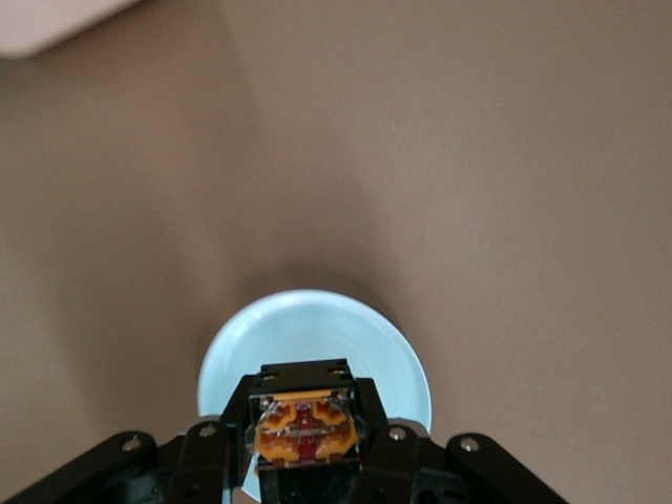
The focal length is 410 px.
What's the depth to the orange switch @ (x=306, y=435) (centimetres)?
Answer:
12.5 cm
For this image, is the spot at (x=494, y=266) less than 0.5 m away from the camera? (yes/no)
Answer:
yes
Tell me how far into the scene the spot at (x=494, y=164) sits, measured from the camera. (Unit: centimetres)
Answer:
30.7 cm
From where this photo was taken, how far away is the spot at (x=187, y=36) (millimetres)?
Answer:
326 mm
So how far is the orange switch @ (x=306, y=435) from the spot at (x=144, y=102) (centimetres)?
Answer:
31.5 cm
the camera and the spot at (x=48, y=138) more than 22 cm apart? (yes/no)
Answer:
yes
